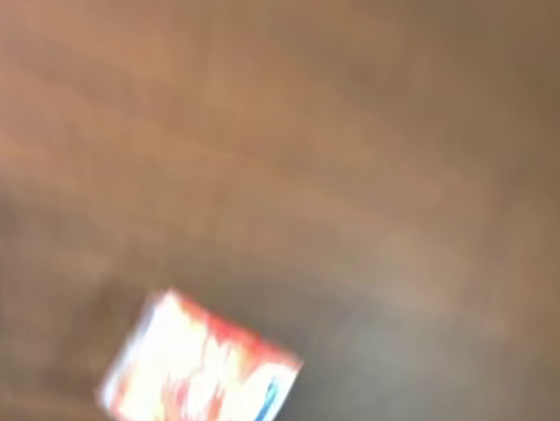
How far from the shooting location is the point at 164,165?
295 mm

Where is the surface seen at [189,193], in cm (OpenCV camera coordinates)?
(-4.1, -0.7, 29.9)

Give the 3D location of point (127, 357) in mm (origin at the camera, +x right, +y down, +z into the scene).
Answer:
(-63, 62, 267)

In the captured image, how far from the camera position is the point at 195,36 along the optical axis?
0.301 meters

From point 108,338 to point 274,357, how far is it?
74mm

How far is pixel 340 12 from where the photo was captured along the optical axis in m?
0.333

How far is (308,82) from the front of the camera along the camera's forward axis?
0.325 metres

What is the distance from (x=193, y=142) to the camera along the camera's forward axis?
0.300 metres

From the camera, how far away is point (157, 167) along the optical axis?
294 millimetres

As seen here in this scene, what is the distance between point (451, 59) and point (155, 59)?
17.6cm

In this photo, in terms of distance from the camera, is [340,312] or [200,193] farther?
[340,312]

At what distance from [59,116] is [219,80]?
7.3cm

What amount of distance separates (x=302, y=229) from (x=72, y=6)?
143 millimetres

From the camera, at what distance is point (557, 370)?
408 millimetres

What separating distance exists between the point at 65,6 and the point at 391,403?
0.848ft

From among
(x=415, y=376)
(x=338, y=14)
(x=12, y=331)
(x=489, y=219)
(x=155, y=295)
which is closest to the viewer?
(x=12, y=331)

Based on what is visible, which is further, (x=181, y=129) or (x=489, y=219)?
(x=489, y=219)

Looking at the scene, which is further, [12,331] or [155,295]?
[155,295]

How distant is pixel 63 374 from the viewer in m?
0.276

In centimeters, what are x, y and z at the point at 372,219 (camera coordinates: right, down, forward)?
(5.2, 0.5, 34.1)

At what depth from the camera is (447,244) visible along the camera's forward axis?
365 mm

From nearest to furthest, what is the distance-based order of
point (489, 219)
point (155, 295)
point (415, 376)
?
point (155, 295) < point (415, 376) < point (489, 219)

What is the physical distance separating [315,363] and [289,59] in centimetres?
15.9
